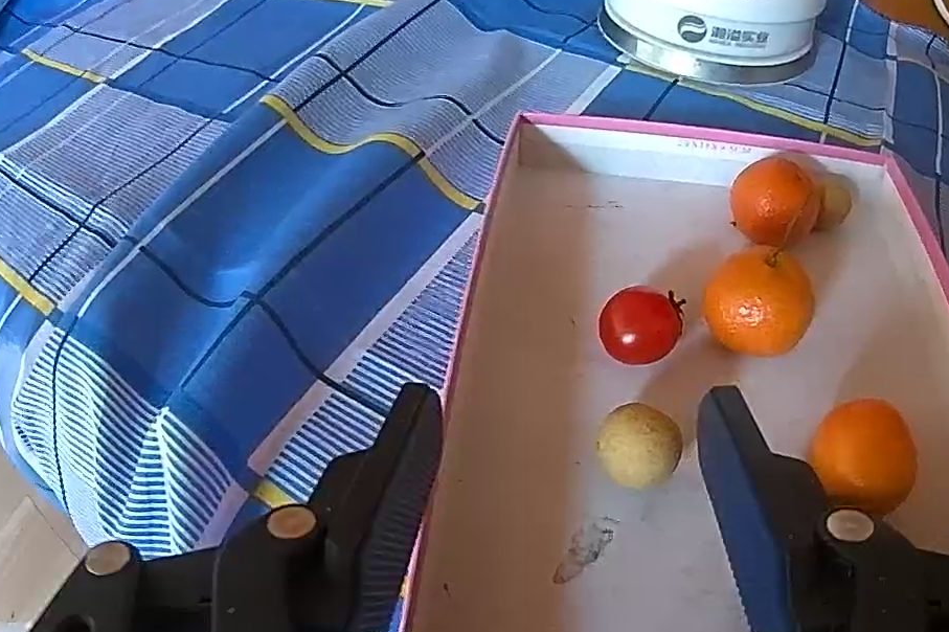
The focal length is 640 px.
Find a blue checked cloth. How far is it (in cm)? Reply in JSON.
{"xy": [180, 183], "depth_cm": 25.9}
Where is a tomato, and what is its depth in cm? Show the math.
Location: (638, 324)
Edges: (599, 325), (683, 325)
Size in the image = 683 − 599 = 84 px
True size ≈ 2.9 cm
Distance from the camera = focal length × true size ÷ size in the image = 640 × 2.9 ÷ 84 = 22.1 cm
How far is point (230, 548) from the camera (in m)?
0.067
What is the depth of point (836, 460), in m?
0.175
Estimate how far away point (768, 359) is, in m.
0.231
